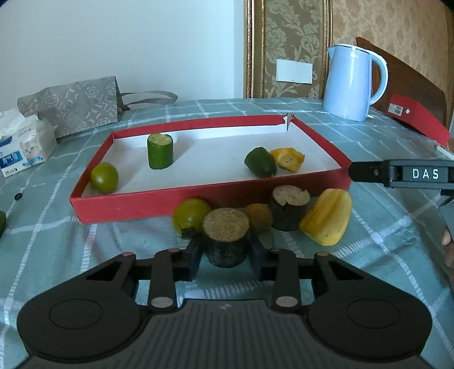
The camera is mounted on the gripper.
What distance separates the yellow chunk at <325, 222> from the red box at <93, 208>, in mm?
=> 206
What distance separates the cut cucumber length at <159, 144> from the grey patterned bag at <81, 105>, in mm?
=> 331
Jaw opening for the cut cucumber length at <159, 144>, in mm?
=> 33
